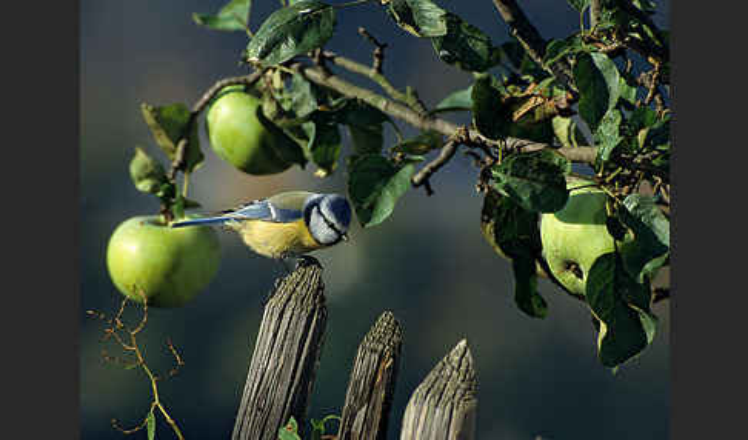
- width of the bird (millimeters): 41
- physical length of the green apple at [576, 236] (millimeters): 64
- object length the bird (millimeters): 112
